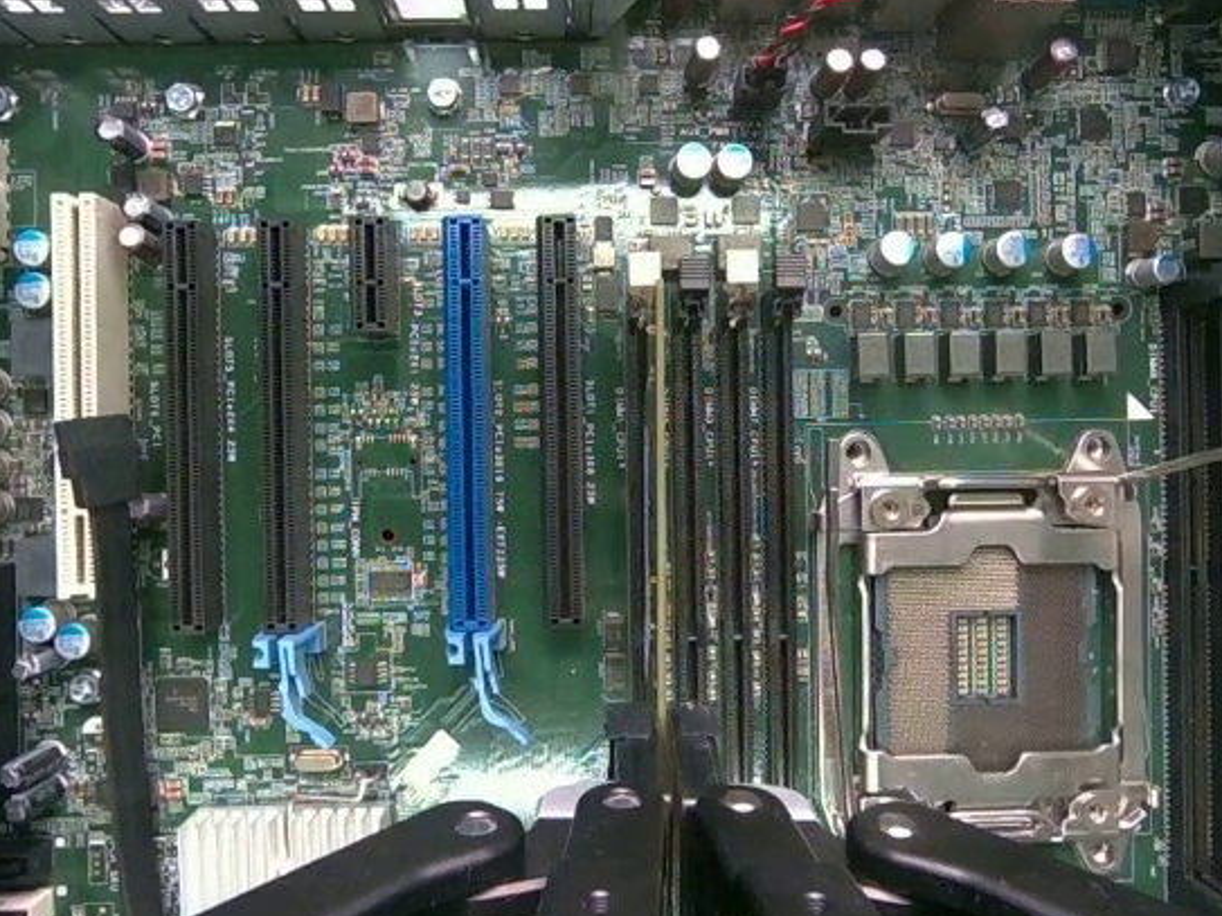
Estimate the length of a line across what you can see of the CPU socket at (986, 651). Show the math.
Real span ≈ 6.7 cm
Opposite edges: (858, 658), (1143, 644)
Span in pixels = √((1143 − 858)² + (658 − 644)²) = 285 px
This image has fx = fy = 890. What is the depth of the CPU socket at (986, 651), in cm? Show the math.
Depth = focal length × real span ÷ span in pixels = 890 × 6.7 ÷ 285 = 20.9 cm
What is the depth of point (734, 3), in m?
0.193
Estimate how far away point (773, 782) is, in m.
0.199
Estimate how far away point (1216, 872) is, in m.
0.202
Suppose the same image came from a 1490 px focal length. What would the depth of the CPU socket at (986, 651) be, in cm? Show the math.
Depth = focal length × real span ÷ span in pixels = 1490 × 6.7 ÷ 285 = 35.0 cm
